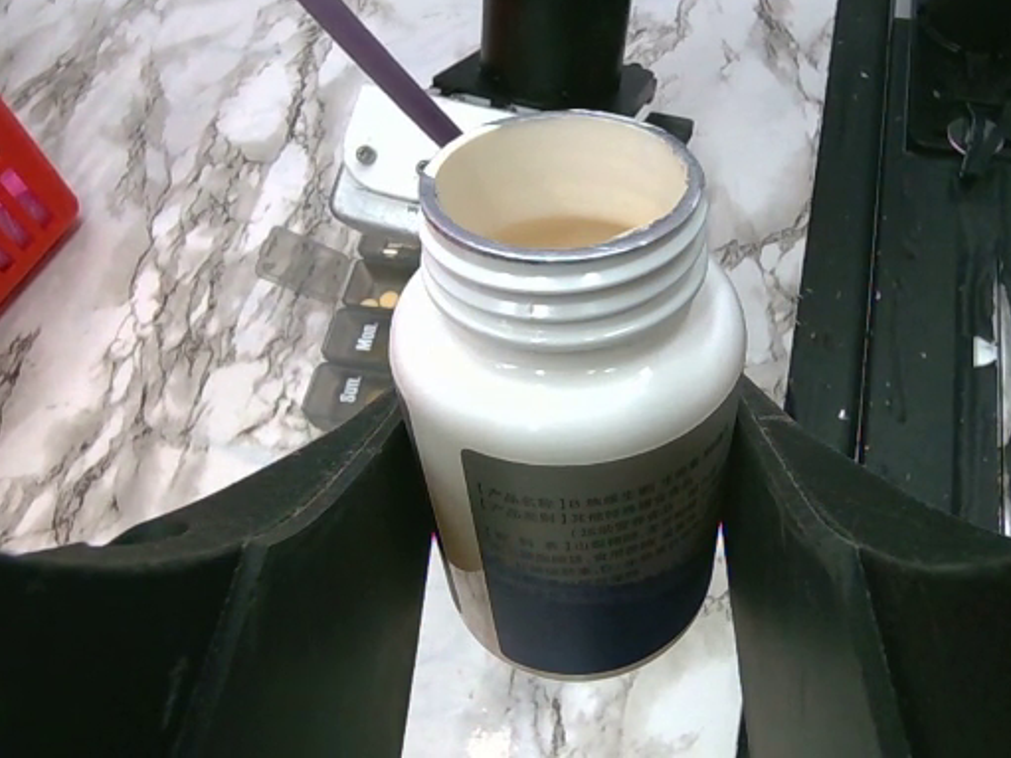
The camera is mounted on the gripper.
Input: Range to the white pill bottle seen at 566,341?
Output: 3.5 in
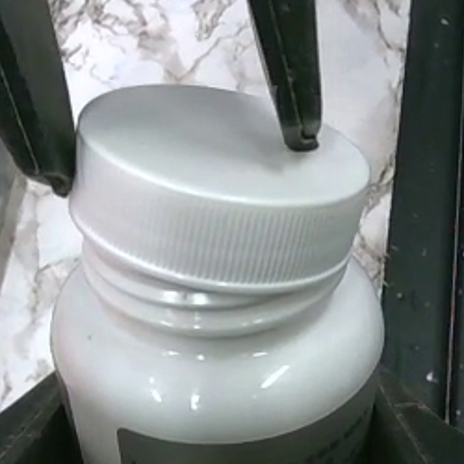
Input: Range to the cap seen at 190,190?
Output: 3.1 in
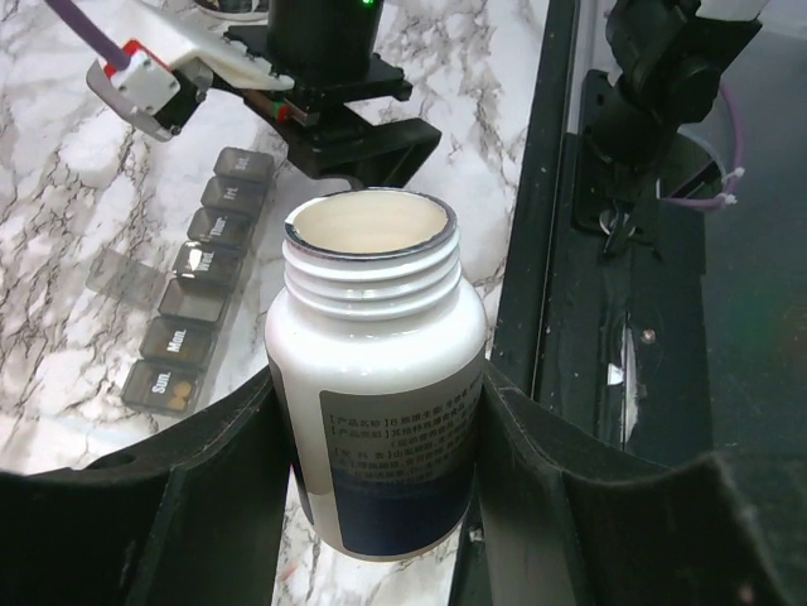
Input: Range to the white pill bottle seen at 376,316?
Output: 3.6 in
